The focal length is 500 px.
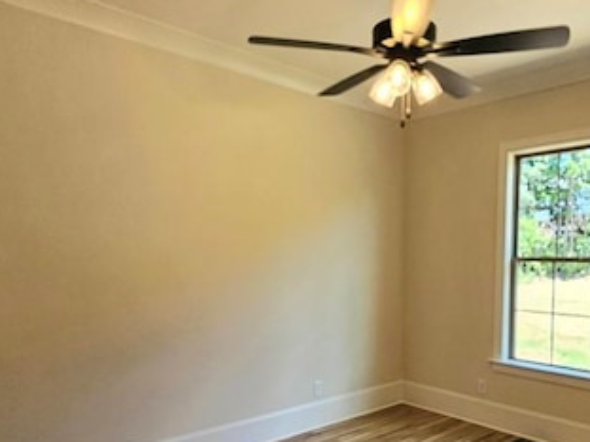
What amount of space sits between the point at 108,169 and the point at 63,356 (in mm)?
1110

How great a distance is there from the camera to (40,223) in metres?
2.93

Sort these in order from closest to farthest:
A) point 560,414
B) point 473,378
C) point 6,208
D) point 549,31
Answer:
point 549,31
point 6,208
point 560,414
point 473,378

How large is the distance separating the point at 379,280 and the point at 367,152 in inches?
45.9

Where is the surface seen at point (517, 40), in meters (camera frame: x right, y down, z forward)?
(0.91, -0.71, 2.02)

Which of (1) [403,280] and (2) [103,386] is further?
(1) [403,280]

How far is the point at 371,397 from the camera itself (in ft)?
14.3

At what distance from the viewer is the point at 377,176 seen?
181 inches

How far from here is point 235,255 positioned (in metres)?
3.64

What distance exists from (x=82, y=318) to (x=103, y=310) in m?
0.12

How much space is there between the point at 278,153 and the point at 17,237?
71.6 inches

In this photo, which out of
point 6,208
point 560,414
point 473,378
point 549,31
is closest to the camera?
point 549,31

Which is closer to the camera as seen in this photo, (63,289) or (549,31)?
(549,31)

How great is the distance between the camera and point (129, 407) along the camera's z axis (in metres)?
3.11

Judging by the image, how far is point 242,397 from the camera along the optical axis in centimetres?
359

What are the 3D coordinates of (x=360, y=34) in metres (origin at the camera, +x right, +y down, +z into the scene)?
(0.44, -1.16, 3.33)

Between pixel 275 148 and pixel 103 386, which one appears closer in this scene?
pixel 103 386

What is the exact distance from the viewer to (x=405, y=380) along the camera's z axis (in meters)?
4.63

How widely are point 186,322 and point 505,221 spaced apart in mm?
2615

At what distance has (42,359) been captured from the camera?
2.87 m

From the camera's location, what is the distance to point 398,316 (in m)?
4.67

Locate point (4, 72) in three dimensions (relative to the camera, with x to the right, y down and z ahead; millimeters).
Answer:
(-1463, -733, 2906)

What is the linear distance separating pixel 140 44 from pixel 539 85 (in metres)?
2.82
